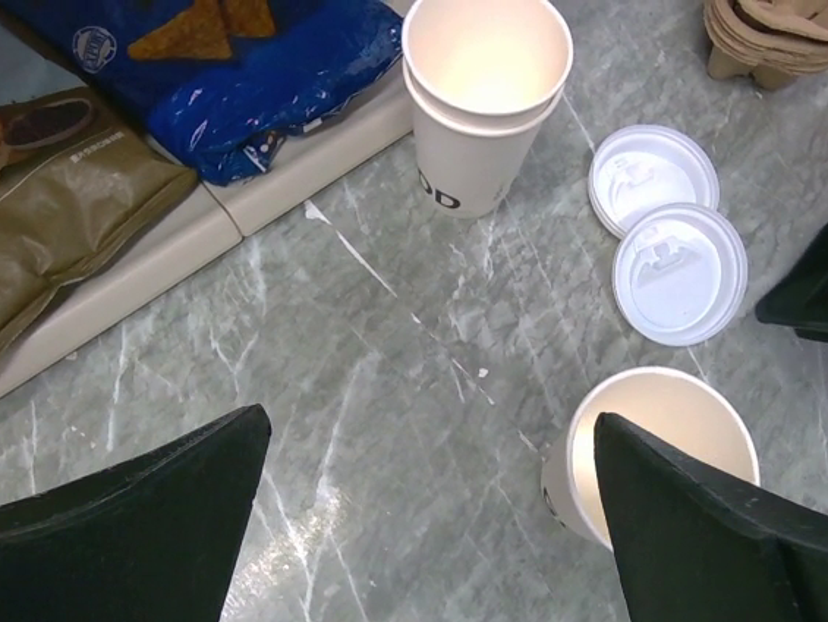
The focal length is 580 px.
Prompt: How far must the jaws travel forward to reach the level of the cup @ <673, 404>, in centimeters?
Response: 7.8 cm

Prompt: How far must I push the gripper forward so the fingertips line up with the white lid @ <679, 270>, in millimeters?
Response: 207 mm

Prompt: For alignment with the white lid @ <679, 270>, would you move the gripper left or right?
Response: right

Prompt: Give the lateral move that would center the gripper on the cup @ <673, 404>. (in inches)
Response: right: 4.4 in

